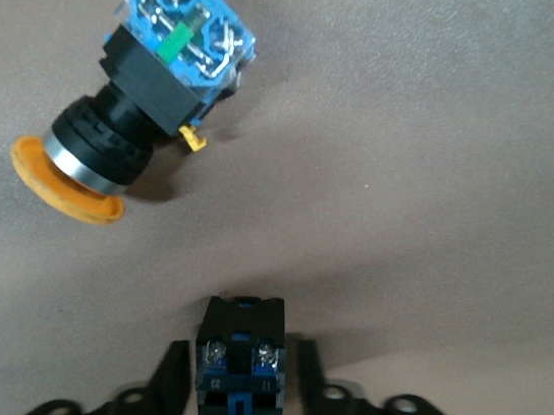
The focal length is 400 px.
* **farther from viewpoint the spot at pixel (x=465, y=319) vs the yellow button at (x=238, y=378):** The spot at pixel (x=465, y=319).
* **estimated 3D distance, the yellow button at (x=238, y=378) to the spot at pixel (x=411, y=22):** 13.0 cm.
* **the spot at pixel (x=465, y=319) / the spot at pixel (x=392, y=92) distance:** 9.6 cm.
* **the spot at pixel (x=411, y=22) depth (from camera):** 13.3 cm.
